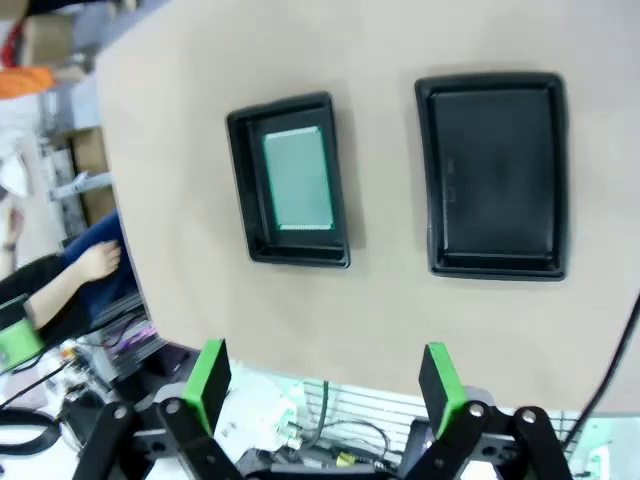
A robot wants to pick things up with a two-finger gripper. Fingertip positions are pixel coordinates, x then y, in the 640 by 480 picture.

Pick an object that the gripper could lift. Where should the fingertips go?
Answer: [[327, 189], [365, 185]]

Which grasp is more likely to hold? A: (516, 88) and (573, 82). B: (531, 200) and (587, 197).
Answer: B

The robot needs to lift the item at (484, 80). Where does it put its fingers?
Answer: [[543, 176], [575, 177]]

